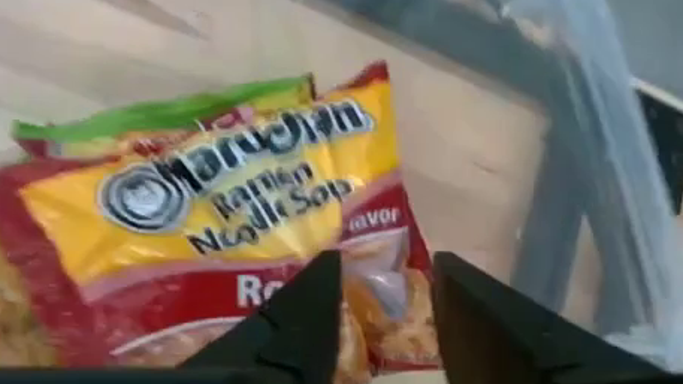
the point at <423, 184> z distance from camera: 258 mm
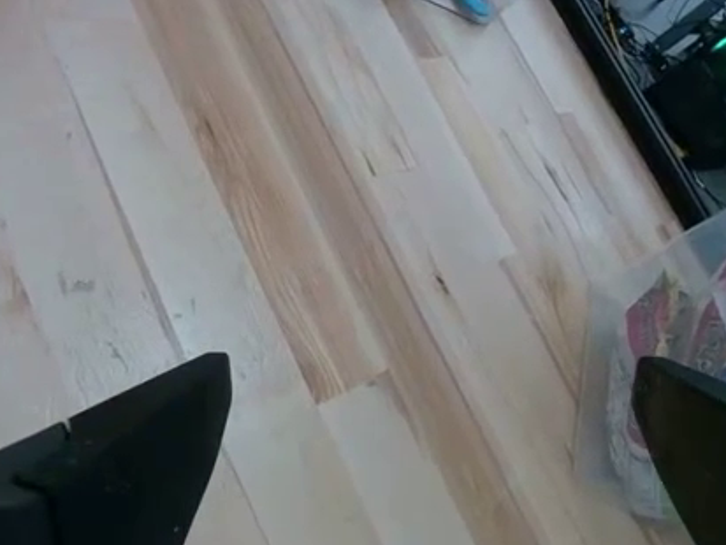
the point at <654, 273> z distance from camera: 339 mm
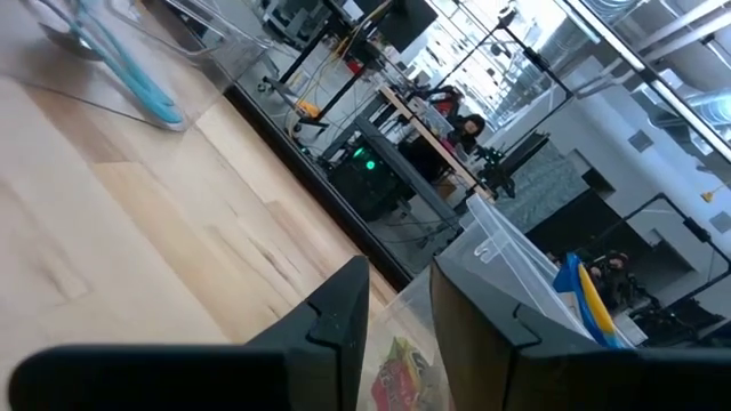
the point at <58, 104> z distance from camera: 237 mm
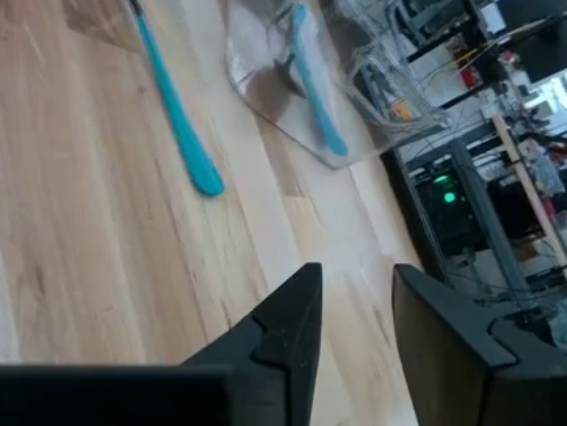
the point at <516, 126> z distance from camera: 2948 mm
